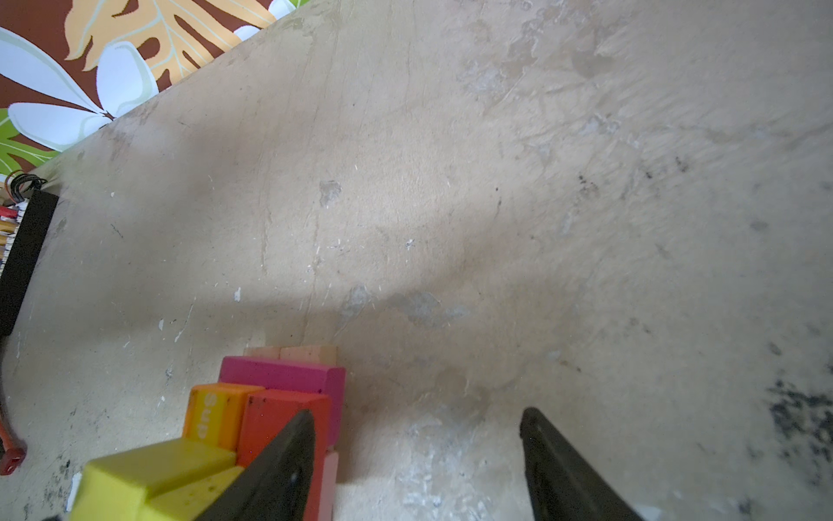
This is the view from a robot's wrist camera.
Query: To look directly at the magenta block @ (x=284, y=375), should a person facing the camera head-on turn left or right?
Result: right
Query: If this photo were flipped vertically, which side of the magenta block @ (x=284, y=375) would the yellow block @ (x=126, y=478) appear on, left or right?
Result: left
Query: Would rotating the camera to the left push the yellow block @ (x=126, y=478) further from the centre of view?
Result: no
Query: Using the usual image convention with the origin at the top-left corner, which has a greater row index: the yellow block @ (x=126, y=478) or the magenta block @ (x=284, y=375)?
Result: the yellow block
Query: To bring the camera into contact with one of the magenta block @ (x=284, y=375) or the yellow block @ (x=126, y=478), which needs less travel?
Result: the yellow block
